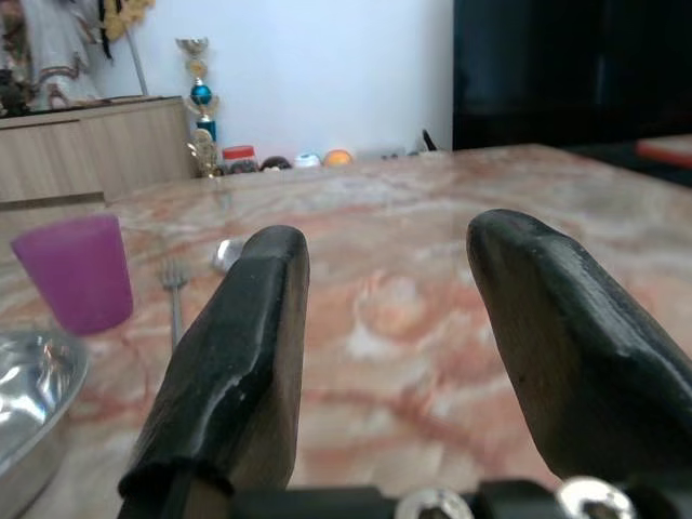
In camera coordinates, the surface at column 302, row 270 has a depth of nine centimetres.
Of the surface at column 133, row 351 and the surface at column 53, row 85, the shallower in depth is the surface at column 133, row 351.
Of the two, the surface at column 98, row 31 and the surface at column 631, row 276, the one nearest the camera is the surface at column 631, row 276.
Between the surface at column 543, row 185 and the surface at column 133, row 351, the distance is fifty-five centimetres.
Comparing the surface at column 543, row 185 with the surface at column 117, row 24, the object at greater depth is the surface at column 117, row 24.
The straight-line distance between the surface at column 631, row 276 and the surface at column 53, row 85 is one hundred thirty-two centimetres.
